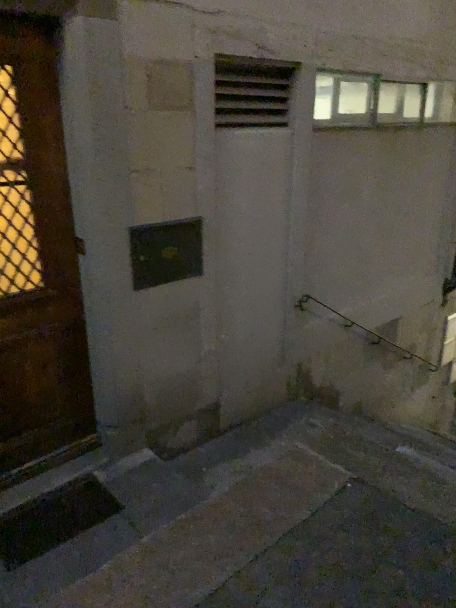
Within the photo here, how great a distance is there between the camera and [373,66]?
362 centimetres

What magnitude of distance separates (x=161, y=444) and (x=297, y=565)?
64.7 inches

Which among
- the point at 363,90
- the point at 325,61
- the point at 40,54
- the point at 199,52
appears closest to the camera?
the point at 40,54

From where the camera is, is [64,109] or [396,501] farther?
[64,109]

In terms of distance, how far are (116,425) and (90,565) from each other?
2.67 feet

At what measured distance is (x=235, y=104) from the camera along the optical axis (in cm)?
296

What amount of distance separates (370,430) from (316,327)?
0.95 metres

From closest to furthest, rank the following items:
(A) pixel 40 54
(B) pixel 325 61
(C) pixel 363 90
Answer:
1. (A) pixel 40 54
2. (B) pixel 325 61
3. (C) pixel 363 90

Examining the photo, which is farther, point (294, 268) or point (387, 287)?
point (387, 287)

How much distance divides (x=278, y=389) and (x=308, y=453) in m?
1.65

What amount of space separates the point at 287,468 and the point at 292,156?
6.64 feet

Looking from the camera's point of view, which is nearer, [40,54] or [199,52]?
[40,54]

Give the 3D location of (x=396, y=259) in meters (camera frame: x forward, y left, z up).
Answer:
(4.61, -1.55, 0.35)

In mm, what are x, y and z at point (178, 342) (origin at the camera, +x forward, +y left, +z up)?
(3064, 296, -271)

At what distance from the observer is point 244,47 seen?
2.82 meters

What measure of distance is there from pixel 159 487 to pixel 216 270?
1294 mm

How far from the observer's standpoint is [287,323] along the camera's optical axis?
370 cm

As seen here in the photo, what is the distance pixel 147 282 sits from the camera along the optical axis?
2.80 metres

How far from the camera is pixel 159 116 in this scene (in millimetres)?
2568

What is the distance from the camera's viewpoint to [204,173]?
2867mm

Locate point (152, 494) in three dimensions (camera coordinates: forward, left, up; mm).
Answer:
(2689, 399, -1046)

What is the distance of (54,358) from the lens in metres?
2.70

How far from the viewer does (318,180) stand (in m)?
3.57
